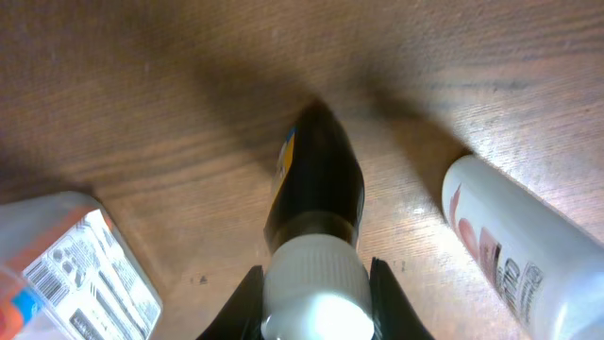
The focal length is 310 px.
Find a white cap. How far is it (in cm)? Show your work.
Location: (317, 293)
Endpoints: (264, 287), (369, 287)
Size in the image = 369 - 264 = 105 px
Actual size ~ 2.5 cm
Distance from the camera = focal length * actual size / size in the image = 310 * 2.5 / 105 = 7.4 cm
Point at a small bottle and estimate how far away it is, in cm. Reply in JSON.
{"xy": [538, 256], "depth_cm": 10.5}
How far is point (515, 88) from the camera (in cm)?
15.7
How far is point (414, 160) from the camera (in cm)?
17.6
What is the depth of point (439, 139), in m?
0.170
